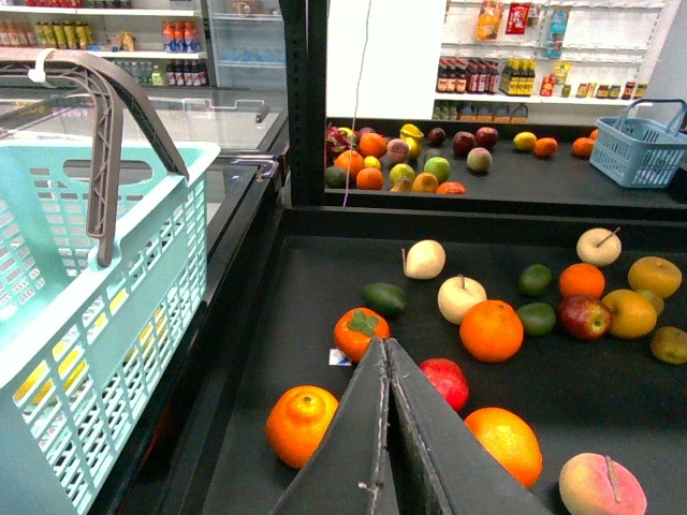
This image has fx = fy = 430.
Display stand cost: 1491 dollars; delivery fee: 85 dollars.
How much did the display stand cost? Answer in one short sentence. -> The display stand cost 1491 dollars.
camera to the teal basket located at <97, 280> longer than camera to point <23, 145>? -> nope
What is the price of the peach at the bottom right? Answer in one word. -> Unknown
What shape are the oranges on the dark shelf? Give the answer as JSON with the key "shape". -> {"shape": "round"}
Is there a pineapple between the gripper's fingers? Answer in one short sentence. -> No, there is no pineapple between the gripper's fingers.
